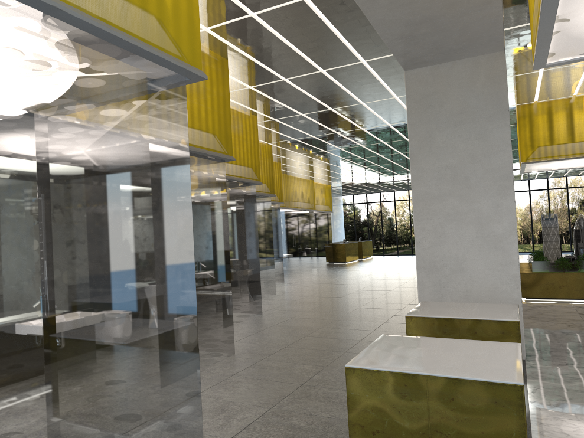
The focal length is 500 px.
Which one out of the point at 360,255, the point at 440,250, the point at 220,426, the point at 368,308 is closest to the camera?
the point at 220,426

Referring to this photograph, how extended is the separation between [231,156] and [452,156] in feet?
13.2

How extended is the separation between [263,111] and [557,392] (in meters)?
9.80

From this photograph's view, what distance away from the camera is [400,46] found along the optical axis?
9101 mm

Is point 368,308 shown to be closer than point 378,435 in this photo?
No

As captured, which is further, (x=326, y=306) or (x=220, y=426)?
(x=326, y=306)

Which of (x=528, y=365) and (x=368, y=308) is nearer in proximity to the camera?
(x=528, y=365)

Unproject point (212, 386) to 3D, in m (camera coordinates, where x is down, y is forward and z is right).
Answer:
(2.62, 7.75, -1.22)

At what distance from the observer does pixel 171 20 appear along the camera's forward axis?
14.4 ft

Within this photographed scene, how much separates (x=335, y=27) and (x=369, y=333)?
262 inches

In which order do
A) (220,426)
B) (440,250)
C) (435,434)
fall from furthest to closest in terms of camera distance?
(440,250)
(220,426)
(435,434)

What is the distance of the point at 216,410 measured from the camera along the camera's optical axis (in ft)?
21.9

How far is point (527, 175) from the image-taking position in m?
42.3

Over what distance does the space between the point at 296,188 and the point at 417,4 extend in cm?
2454

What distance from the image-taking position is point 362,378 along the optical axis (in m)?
4.59

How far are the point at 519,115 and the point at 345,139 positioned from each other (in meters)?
5.69

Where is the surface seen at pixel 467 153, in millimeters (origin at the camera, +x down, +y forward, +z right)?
(-1182, 10164, 3060)

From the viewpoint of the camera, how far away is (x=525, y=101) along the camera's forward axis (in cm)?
1689

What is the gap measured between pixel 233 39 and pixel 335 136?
1078 cm

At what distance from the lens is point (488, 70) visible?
33.1 feet

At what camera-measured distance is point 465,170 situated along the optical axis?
401 inches

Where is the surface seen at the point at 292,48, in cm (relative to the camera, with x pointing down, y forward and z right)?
(-329, 1009, -1)

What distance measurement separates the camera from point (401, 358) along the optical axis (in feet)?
16.1
